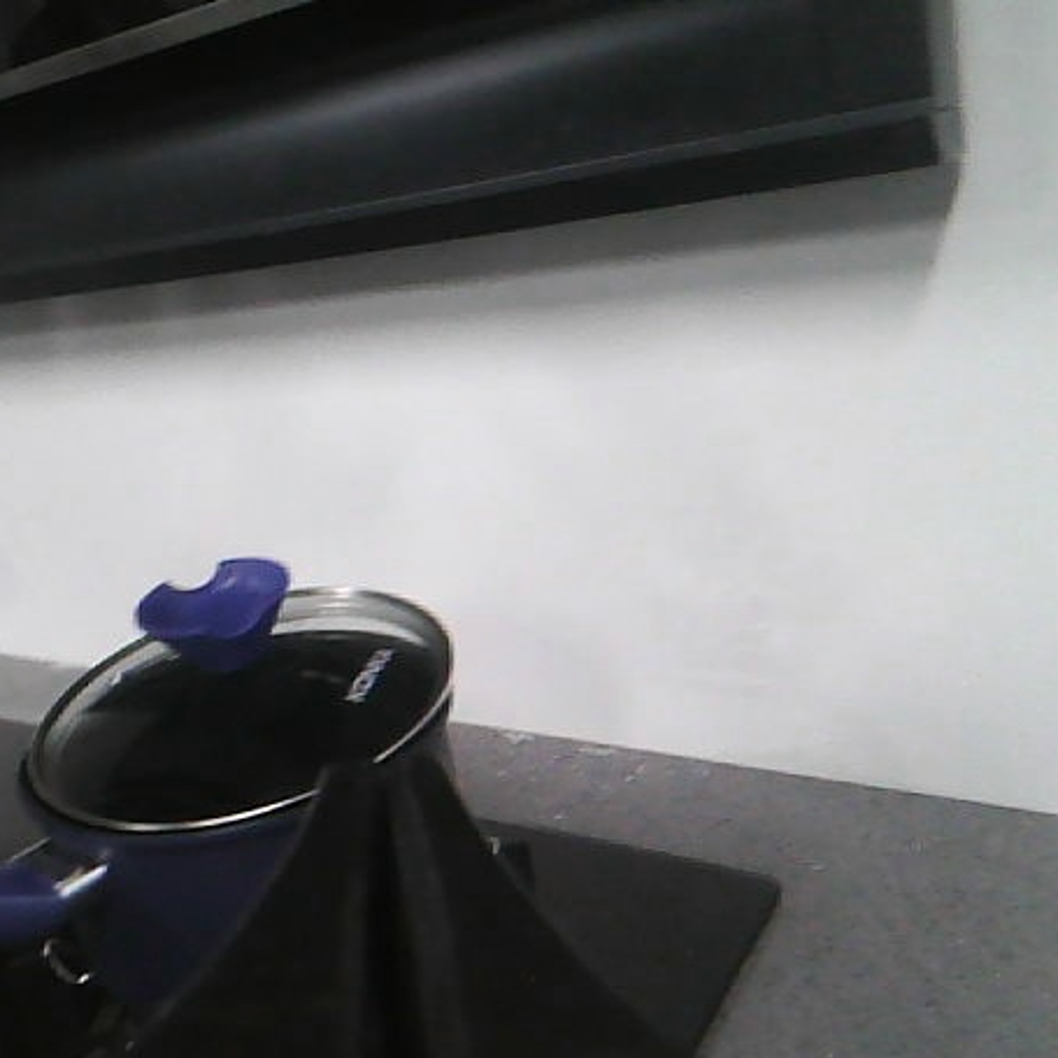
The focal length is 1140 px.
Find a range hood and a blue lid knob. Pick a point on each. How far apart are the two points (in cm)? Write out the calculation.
Range hood: pixel (342, 140), depth ≈ 58.9 cm
Blue lid knob: pixel (212, 605), depth ≈ 43.1 cm
Difference in the image plane ≈ 23.4 cm
Depth difference = 58.9 − 43.1 = 15.8 cm
Total distance = √(difference in the image plane² + depth difference²) = √(23.4² + 15.8²) = 28.2 cm
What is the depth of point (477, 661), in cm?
71.6
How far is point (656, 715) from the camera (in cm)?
65.6
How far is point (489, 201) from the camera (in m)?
0.537
